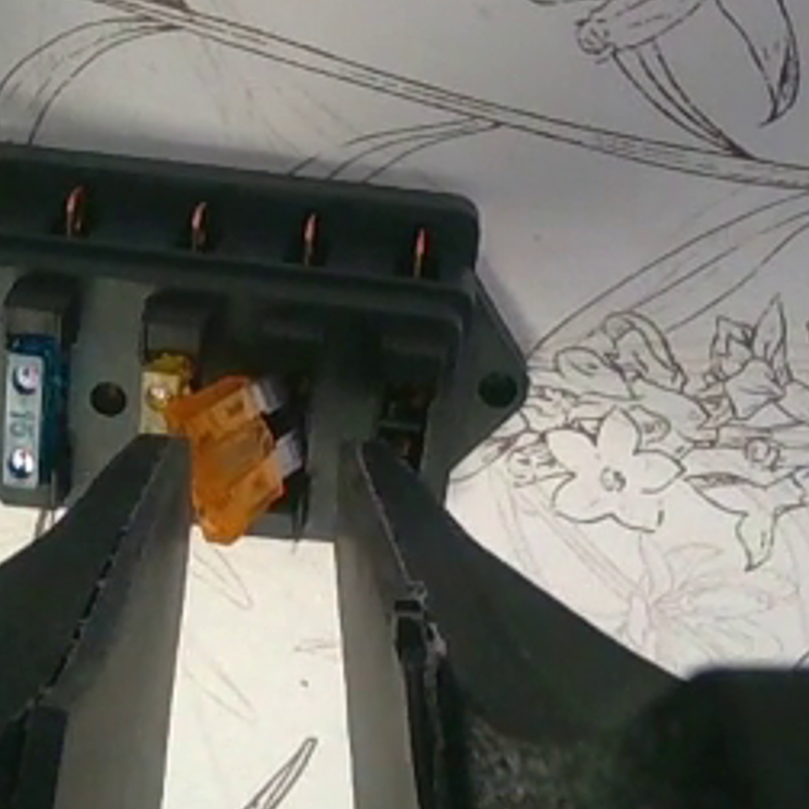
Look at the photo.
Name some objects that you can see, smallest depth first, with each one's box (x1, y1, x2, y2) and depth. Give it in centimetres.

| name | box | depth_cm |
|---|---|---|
| yellow blade fuse | [164, 376, 302, 543] | 16.3 |
| yellow blade fuse | [138, 353, 193, 433] | 16.3 |
| blue blade fuse | [0, 276, 77, 504] | 16.4 |

